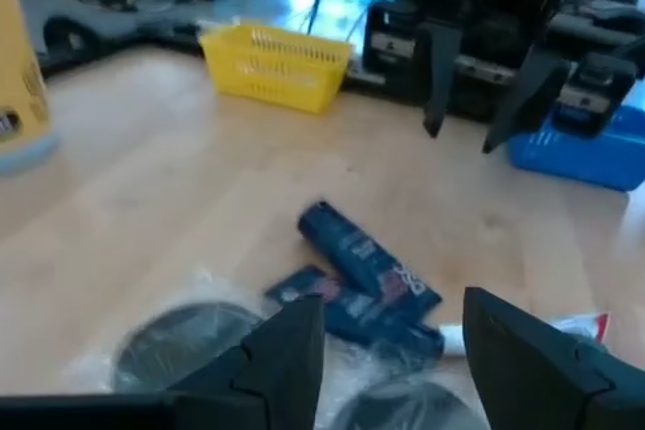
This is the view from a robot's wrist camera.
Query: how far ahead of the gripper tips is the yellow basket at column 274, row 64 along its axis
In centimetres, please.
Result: 39 centimetres
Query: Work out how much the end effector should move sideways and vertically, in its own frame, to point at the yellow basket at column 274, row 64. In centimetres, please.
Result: Left: 9 centimetres, up: 6 centimetres
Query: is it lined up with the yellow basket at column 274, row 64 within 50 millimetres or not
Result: No
